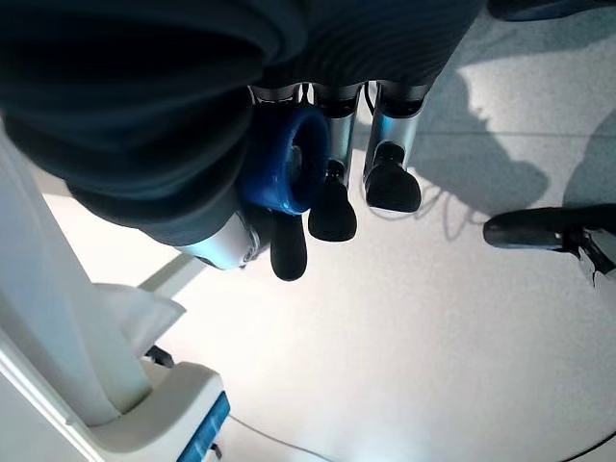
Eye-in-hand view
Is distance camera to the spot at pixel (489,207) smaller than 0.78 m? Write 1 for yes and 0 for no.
1
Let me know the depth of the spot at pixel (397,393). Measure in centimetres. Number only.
82.9
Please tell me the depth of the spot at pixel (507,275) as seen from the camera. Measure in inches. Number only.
22.4
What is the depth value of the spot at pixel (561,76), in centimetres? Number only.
40.9
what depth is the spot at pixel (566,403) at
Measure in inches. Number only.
25.8
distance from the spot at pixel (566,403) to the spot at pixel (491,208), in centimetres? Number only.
49.9
